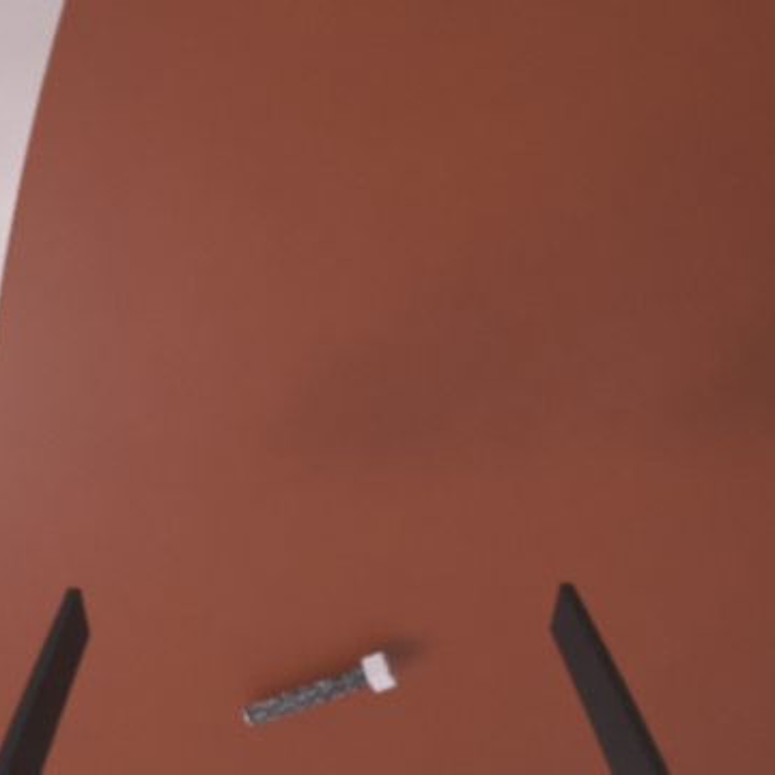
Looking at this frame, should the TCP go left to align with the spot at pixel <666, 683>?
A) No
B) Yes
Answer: A)
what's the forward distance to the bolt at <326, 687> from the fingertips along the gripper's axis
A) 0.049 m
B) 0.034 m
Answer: A)
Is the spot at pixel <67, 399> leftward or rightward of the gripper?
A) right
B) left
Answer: B)
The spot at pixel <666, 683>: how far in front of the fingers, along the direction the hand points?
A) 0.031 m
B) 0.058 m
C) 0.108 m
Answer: B)
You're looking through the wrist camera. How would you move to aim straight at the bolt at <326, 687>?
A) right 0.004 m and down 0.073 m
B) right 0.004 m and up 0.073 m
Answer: A)
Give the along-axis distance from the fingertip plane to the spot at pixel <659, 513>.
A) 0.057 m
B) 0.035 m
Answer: A)
